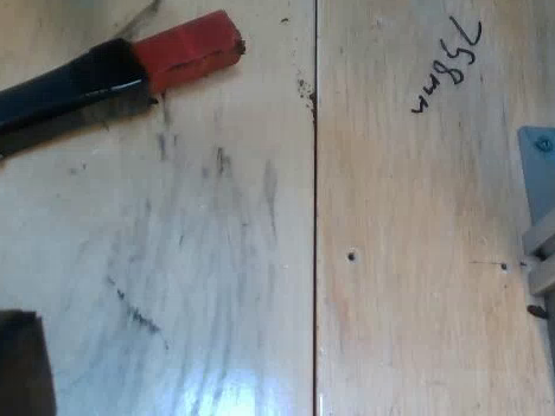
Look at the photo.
Say the depth of the wooden table at (445,251). Use centimetres.
Answer:
32.0 centimetres
What depth would a depth sensor at the camera report for the surface at (471,135) in centimetres?
Answer:
34.7 centimetres
How far does the wooden table at (445,251) sit from the surface at (123,308) in centimetres?
Answer:
14.1 centimetres
Camera distance of the handle at (65,102) in centimetres?
Answer:
30.5 centimetres
What's the depth to the surface at (297,370) in centimetres?
Answer:
29.2 centimetres
depth from camera for the surface at (364,65)
Use centimetres.
Answer:
35.7 centimetres
Estimate depth: the surface at (345,69). Use centimetres.
Answer:
35.5 centimetres
